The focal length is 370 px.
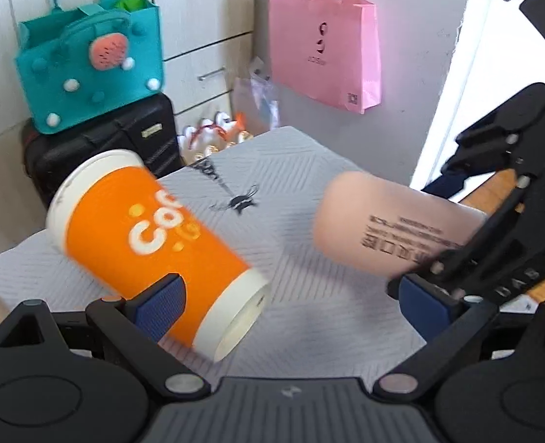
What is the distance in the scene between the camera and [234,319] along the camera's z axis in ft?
0.60

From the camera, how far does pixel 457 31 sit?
575mm

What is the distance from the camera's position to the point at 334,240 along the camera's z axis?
21.7 cm

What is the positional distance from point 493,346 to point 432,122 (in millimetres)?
764

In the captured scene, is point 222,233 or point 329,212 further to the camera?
point 222,233

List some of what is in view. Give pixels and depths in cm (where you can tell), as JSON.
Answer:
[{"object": "black hard suitcase", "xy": [103, 144]}, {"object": "pink paper bag", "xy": [326, 50], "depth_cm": 77.9}]

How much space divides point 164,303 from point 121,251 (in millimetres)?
82

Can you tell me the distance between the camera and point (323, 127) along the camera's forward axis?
1.01 metres

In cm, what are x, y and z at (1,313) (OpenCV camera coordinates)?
(-14.6, 5.2, 15.2)

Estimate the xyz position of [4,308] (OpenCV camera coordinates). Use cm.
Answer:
(-14.7, 5.0, 15.6)

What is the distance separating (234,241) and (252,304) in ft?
0.24

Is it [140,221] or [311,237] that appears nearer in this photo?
[140,221]

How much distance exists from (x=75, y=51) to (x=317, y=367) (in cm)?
62.4

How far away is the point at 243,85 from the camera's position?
1076 mm

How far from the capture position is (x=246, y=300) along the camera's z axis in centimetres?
18.6

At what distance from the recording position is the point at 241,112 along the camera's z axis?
1132 mm

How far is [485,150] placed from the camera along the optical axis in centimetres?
19.3

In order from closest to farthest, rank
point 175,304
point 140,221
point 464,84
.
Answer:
point 175,304
point 140,221
point 464,84
